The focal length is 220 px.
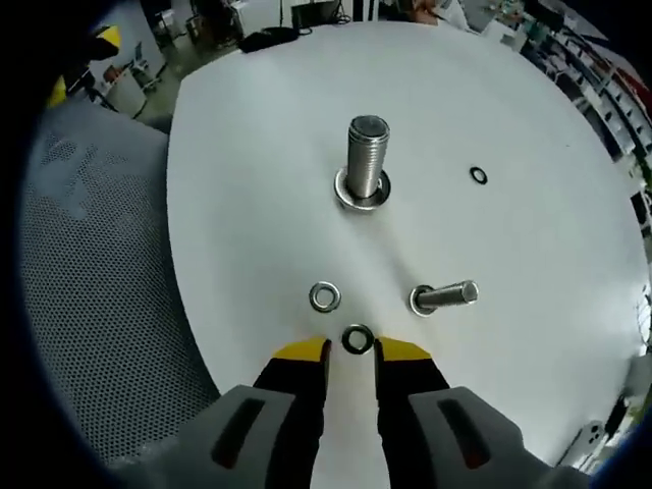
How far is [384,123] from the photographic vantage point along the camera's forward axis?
9.0 cm

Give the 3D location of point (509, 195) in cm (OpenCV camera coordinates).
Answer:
(16.4, -4.8, 15.7)

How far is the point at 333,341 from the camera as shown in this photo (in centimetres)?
12.6

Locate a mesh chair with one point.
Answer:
(92,306)

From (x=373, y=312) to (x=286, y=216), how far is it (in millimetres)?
89

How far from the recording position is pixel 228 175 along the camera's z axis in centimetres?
16.4

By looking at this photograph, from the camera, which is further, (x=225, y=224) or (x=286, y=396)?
(x=225, y=224)

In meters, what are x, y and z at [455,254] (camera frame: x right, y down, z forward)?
(0.084, 0.006, 0.141)

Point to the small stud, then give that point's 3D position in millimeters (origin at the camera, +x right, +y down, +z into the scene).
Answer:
(444, 297), at (48, 24, 88)

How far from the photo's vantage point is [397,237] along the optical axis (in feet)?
0.476

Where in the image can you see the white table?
[530,285]

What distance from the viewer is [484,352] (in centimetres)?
11.9

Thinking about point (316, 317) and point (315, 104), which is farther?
point (315, 104)

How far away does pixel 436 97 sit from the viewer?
196 mm

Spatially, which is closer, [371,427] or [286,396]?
[286,396]

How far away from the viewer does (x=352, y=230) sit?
0.482ft

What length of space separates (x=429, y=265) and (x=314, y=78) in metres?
0.246

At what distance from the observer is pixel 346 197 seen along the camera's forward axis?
13.7cm

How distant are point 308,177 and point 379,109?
0.109m

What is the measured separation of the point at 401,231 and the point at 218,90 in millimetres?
314

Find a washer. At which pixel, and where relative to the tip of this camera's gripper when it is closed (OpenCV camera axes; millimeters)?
(357,339), offset (-1, 4, -2)
